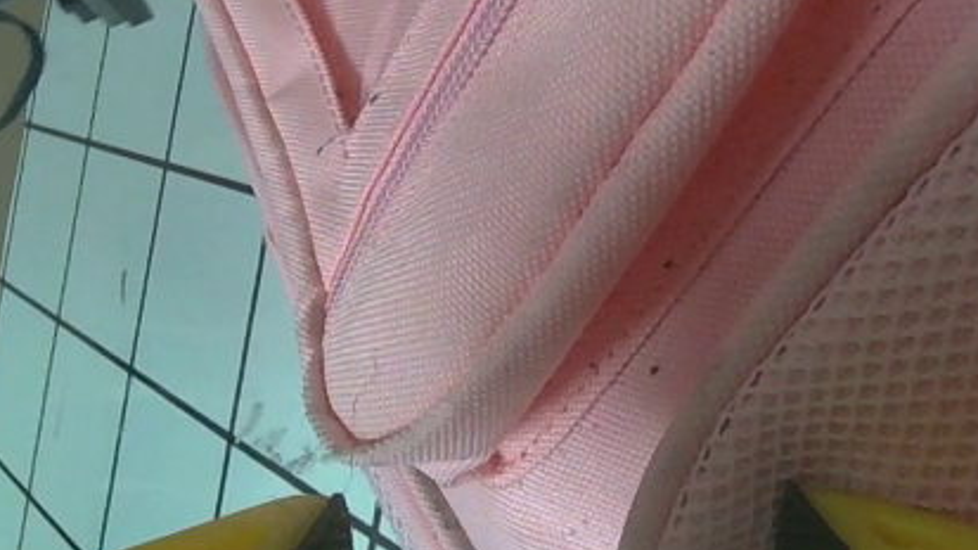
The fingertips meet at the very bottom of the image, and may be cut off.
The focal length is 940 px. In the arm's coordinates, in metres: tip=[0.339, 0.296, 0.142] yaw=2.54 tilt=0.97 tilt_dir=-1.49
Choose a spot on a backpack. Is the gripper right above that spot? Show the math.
Backpack: at (758, 29)
Spot straight below the gripper: (604, 534)
Offset right in the image ≈ 0.025 m
Offset up in the image ≈ 0.046 m
Image right, in the arm's axes = (cos(yaw), sin(yaw)) = (cos(2.54), sin(2.54)) = (-0.824, 0.566)
Image up, in the arm's axes = (-sin(yaw), cos(yaw)) = (-0.566, -0.824)
Move = offset right * image right + offset up * image up = 0.025 * (-0.824, 0.566) + 0.046 * (-0.566, -0.824) = (-0.047, -0.024) m
Goal = tip + move = (0.339, 0.296) + (-0.047, -0.024) = (0.292, 0.272) m
Distance to move = sqrt((-0.047)^2 + (-0.024)^2) = 0.053 m
Lined up (within 0.02 m)? 0.053 >= 0.02, so no
